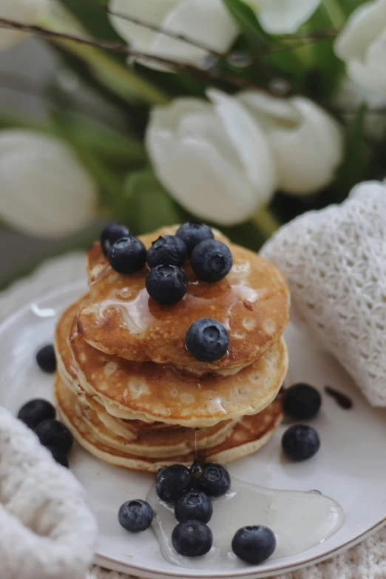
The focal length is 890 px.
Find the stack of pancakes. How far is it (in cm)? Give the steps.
Location: (159, 371)
Edges: (57, 395), (281, 336)
Apparent size = √((281 − 57)² + (395 − 336)²) = 232 px
Real size ≈ 8.7 cm
Depth = focal length × real size ÷ apparent size = 890 × 8.7 ÷ 232 = 33.4 cm
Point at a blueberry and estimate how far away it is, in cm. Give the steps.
Location: (254, 543)
Edges: (232, 546), (275, 540)
Apparent size = √((275 − 232)² + (546 − 540)²) = 43 px
Real size ≈ 1.5 cm
Depth = focal length × real size ÷ apparent size = 890 × 1.5 ÷ 43 = 31.0 cm
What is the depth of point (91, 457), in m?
0.343
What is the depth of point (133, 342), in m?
0.322
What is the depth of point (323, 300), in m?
0.363
